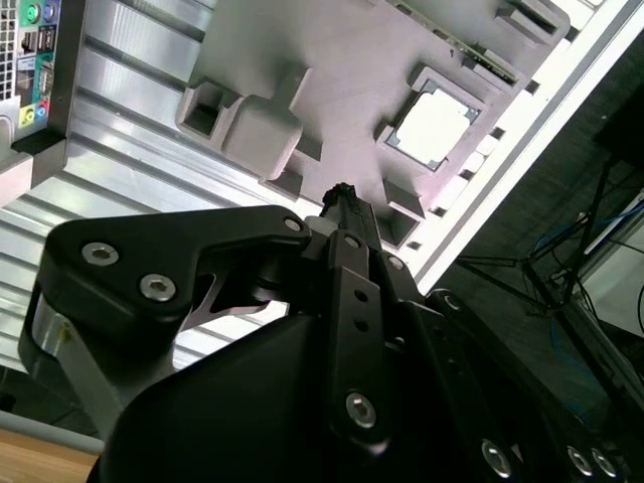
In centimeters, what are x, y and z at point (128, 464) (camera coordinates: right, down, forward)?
(-2.4, 2.9, 5.0)

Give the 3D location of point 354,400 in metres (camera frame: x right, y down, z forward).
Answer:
(0.006, 0.027, 0.067)

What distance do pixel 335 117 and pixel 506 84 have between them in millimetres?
121

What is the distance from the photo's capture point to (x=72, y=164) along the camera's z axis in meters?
0.341

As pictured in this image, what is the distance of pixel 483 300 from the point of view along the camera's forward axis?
1.443m

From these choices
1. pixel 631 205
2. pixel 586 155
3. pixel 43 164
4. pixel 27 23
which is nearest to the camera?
pixel 27 23

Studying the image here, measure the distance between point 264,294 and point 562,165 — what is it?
4.371 feet

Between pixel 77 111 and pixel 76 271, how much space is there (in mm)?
309

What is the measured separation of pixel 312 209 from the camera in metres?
0.357

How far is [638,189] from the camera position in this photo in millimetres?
1214

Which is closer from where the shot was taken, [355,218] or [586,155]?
[355,218]

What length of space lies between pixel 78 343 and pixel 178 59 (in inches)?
10.91

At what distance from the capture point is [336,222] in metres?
0.148

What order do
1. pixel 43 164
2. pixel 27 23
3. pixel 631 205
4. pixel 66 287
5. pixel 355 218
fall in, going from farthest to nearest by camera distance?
1. pixel 631 205
2. pixel 43 164
3. pixel 27 23
4. pixel 355 218
5. pixel 66 287

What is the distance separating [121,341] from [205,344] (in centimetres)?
40.1

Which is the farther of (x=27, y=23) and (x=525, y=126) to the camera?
(x=525, y=126)

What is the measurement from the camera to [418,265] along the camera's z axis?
38.3cm

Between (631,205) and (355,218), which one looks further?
(631,205)

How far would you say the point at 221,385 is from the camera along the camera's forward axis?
66 mm

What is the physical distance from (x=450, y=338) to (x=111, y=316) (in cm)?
7.2

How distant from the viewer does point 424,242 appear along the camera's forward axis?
0.371 metres

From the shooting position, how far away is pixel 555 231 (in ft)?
4.302

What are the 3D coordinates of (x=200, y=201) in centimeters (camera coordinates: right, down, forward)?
(-10.7, -3.3, 35.6)
